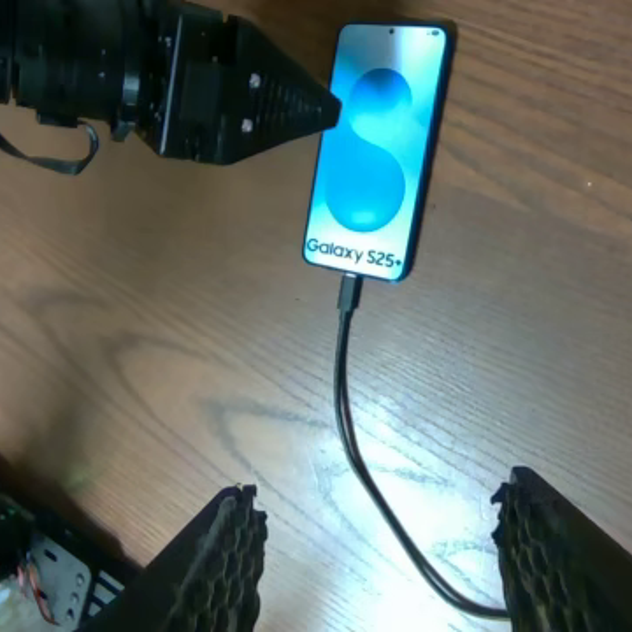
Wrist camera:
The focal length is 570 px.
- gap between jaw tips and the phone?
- Approx. 32 centimetres.
